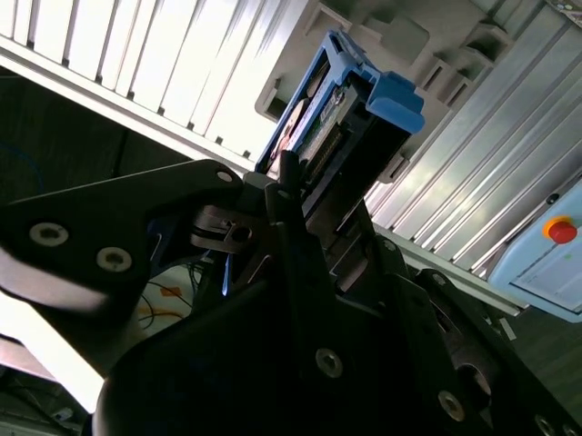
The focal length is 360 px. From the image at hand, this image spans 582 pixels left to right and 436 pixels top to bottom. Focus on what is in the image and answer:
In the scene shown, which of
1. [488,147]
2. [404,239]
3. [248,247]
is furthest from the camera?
[404,239]

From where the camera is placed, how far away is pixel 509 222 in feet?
1.70

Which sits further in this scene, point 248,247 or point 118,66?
point 118,66

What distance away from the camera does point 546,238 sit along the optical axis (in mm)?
485

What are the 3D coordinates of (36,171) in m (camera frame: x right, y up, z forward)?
(-0.985, 0.174, 1.384)

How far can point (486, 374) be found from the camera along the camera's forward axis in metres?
0.10

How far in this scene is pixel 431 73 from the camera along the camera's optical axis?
389mm

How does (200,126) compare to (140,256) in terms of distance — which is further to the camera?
(200,126)

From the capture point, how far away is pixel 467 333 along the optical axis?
0.11 metres

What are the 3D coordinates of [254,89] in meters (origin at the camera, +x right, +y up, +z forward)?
(-0.043, 0.152, 0.432)

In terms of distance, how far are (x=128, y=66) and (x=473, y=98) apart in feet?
1.35

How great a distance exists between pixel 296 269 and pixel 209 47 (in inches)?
15.46

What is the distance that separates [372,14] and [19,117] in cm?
138.7

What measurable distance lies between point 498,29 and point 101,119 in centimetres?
126.8

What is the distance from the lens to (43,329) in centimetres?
6.7

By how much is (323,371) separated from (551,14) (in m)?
0.48

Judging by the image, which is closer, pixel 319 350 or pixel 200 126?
pixel 319 350

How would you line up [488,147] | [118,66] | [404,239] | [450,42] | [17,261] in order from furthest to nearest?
[404,239]
[488,147]
[118,66]
[450,42]
[17,261]

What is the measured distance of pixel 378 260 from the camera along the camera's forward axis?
0.386 ft

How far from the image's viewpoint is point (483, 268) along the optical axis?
0.57m

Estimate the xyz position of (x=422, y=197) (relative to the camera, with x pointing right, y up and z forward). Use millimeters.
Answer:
(185, 26, 503)

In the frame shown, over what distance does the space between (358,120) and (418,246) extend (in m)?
0.47

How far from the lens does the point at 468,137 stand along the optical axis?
45.4cm
